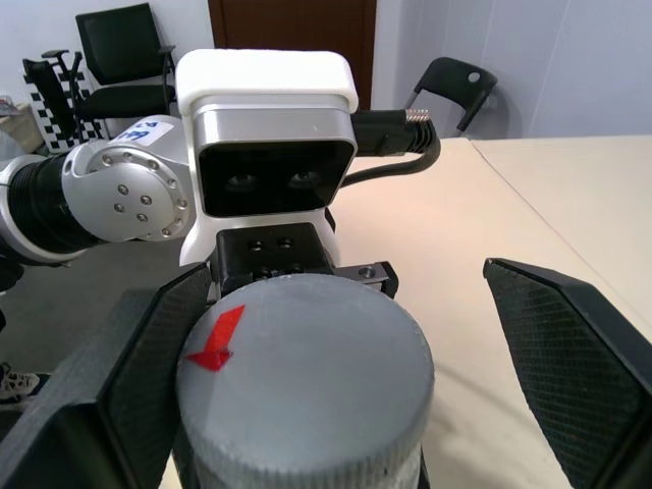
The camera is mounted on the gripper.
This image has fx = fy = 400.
measured distance the spot at (279, 344) to the grey lid at (306, 378) = 1 cm
camera-to-grey lid at (306, 378) distance = 7 cm
distance between the spot at (94, 334) and the spot at (264, 313) = 3 cm
depth of the spot at (591, 302) = 7 cm
the spot at (279, 344) depth = 7 cm
the spot at (401, 114)/the spot at (264, 313) closer to camera = the spot at (264, 313)
the spot at (281, 303) z-depth = 8 cm
closer to viewer the spot at (94, 334) vs the spot at (160, 215) = the spot at (94, 334)
